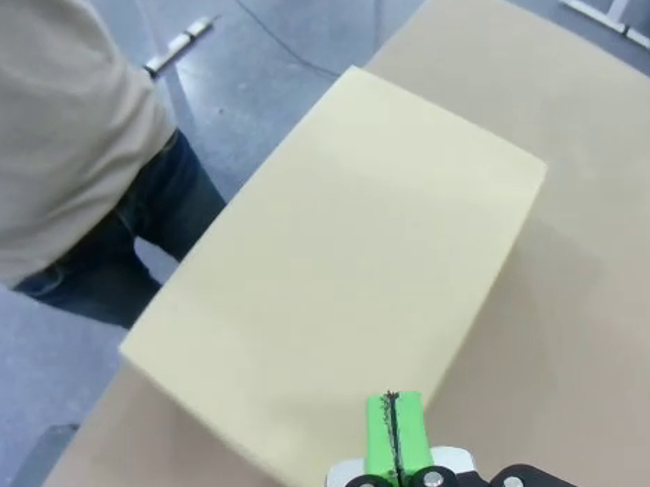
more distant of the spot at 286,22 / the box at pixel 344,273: spot at 286,22
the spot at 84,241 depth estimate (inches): 25.2
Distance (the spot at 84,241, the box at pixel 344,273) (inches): 16.9
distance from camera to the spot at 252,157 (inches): 66.2
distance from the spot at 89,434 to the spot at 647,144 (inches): 30.0
